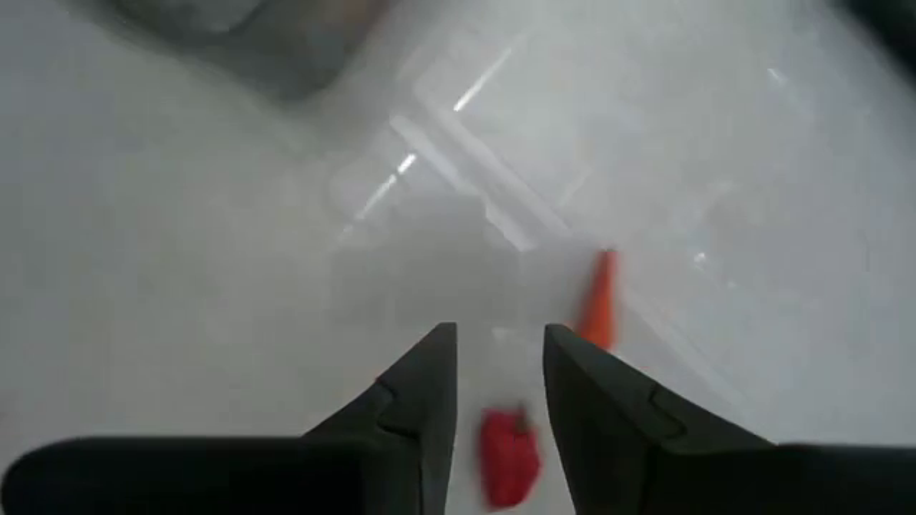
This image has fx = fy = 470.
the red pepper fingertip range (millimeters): 99
